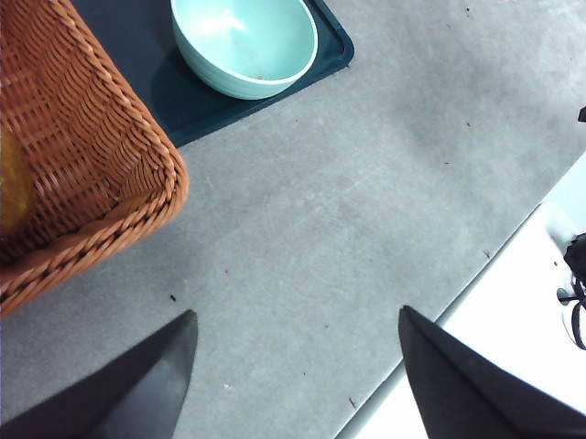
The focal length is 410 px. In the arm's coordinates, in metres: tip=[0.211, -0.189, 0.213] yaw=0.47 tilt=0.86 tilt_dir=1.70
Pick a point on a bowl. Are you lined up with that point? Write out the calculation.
Bowl: at (249, 48)
Going straight down, the gripper lands at: (200, 375)
Offset right in the picture: about 0.013 m
Offset up in the picture: about 0.288 m
Picture right, in the arm's axes = (cos(yaw), sin(yaw)) = (cos(0.47), sin(0.47)) = (0.892, 0.453)
Picture up, in the arm's axes = (-sin(yaw), cos(yaw)) = (-0.453, 0.892)
Move = offset right * picture right + offset up * picture up = 0.013 * (0.892, 0.453) + 0.288 * (-0.453, 0.892) = (-0.119, 0.263) m
New position = tip + move = (0.211, -0.189) + (-0.119, 0.263) = (0.092, 0.074) m
Length of the move = sqrt((-0.119)^2 + 0.263^2) = 0.289 m
Lined up (within 0.02 m)? 0.289 >= 0.02, so no
